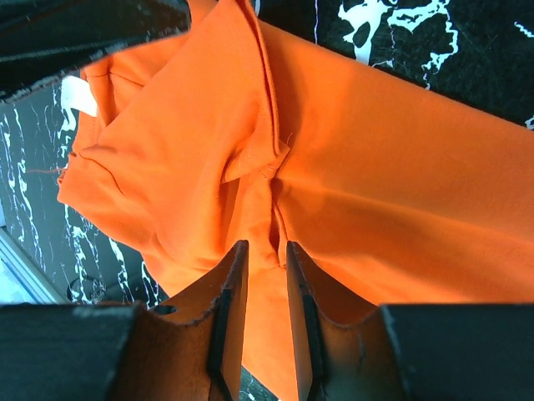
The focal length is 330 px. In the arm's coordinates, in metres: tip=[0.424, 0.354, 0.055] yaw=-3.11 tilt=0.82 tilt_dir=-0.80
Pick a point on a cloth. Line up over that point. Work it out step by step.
Cloth: pixel (234, 131)
Going straight down, the gripper lands at: (296, 229)
Offset right in the image ≈ -0.029 m
Offset up in the image ≈ 0.049 m
Image right, in the arm's axes = (cos(yaw), sin(yaw)) = (cos(-3.11), sin(-3.11)) = (-1.000, -0.032)
Image up, in the arm's axes = (-sin(yaw), cos(yaw)) = (0.032, -1.000)
Move = offset right × image right + offset up × image up = -0.029 × (-1.000, -0.032) + 0.049 × (0.032, -1.000) = (0.031, -0.048) m
Target = tip + move = (0.424, 0.354) + (0.031, -0.048) = (0.455, 0.306) m
Length of the move = √(0.031² + (-0.048)²) = 0.057 m
Lined up before the move (within 0.02 m)? 0.057 ≥ 0.02, so no
